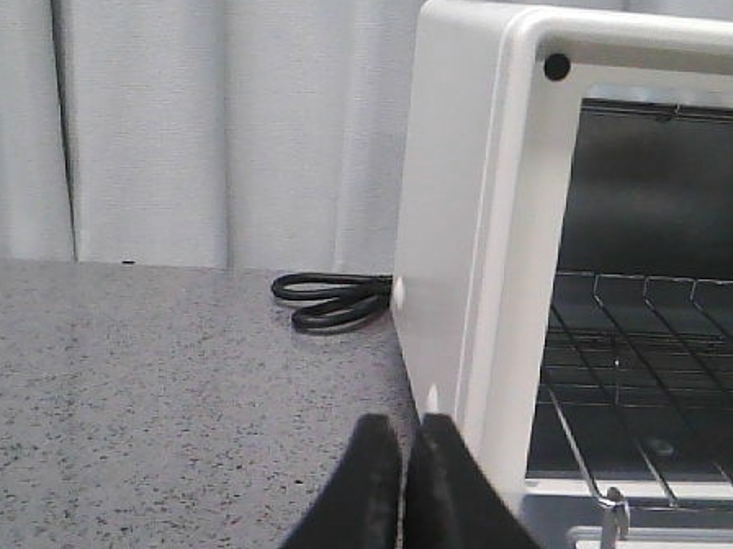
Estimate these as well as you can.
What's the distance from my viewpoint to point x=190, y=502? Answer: 13.4 in
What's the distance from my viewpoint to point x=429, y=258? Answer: 13.4 in
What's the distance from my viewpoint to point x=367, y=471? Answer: 3.7 in
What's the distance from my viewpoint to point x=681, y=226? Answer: 18.4 in
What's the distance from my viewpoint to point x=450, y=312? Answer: 11.4 in
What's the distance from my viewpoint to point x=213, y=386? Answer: 17.2 in
